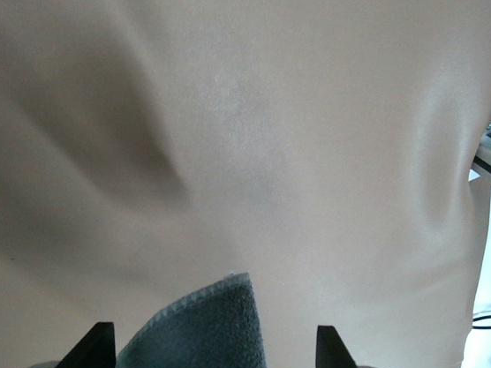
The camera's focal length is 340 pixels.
- you need to point at the dark grey towel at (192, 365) - up or down in your camera picture?
= down
- To grab the dark grey towel, do I steer left or right?
= left
